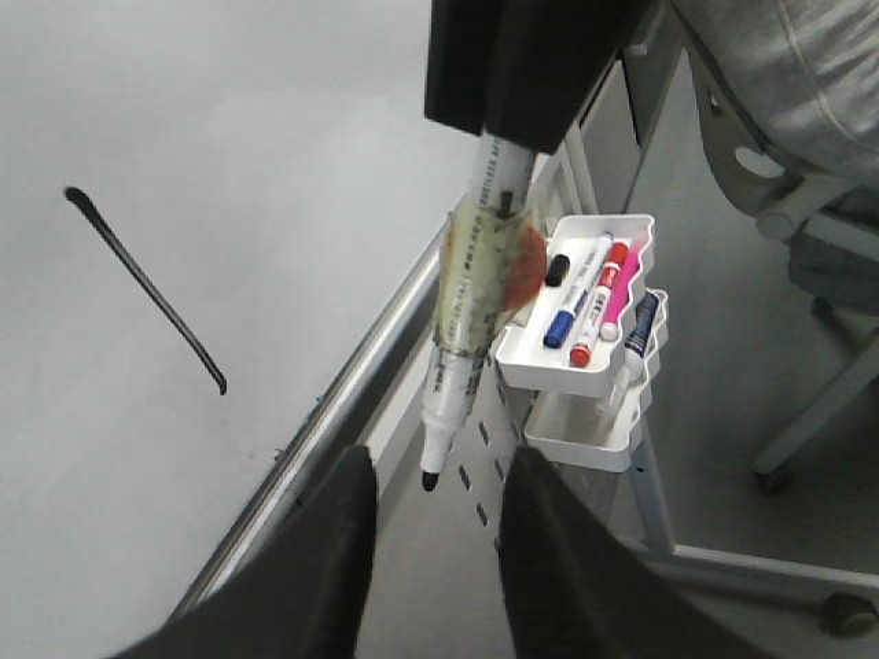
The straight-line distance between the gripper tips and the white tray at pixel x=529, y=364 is 37.5 cm.
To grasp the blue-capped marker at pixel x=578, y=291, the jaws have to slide right.
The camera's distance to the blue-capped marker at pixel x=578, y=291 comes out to 54.7 cm.
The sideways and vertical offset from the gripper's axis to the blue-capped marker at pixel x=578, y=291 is 11.8 cm to the right and 11.2 cm down.
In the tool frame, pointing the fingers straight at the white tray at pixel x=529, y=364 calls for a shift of 6.9 cm to the right and 14.0 cm down.
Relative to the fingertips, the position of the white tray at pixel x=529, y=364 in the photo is higher.
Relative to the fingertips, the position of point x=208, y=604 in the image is lower.
